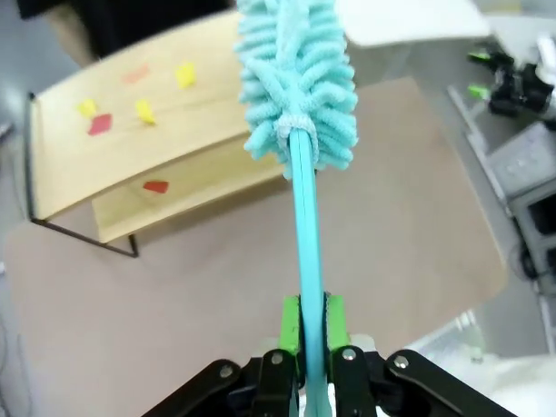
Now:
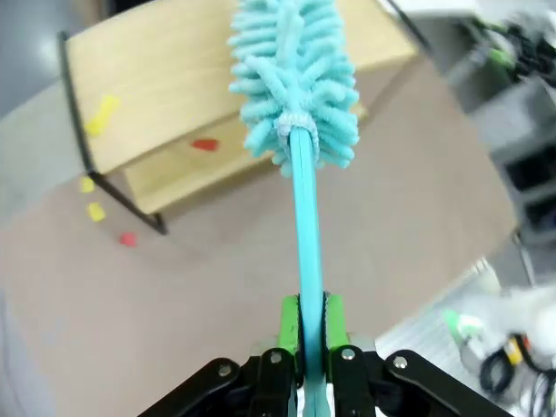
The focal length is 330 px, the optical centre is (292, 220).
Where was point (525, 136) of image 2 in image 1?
[552, 174]
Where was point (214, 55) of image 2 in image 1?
[132, 121]
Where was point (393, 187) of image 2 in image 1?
[361, 233]
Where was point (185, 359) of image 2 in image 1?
[140, 368]
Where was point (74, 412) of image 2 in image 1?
[48, 394]
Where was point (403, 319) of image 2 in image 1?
hidden
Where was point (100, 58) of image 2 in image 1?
[54, 119]
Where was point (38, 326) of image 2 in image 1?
[29, 318]
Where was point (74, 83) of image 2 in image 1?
[34, 139]
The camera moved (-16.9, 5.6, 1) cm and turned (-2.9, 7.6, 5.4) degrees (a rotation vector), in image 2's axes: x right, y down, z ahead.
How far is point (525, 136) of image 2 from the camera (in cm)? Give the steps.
Same point in image 1: (552, 174)
Lens distortion: too large to triangulate
Depth by eye ≈ 149.0 cm
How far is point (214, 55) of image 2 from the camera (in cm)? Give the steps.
Same point in image 1: (132, 121)
Lens distortion: too large to triangulate
Depth by eye ≈ 31.0 cm
